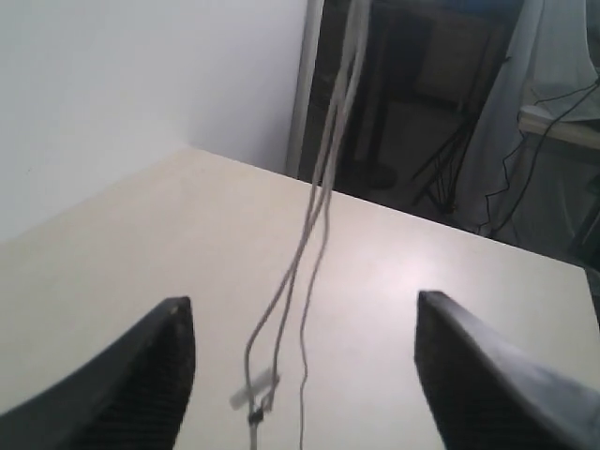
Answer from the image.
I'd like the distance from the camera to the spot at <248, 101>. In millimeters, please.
1077 millimeters

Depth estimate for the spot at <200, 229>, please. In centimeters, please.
65.4 centimeters

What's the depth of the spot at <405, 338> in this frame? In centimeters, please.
51.9 centimeters

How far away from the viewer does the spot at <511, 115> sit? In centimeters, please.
188.7 centimeters

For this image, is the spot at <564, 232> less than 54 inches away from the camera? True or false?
false

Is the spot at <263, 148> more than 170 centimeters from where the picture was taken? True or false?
false

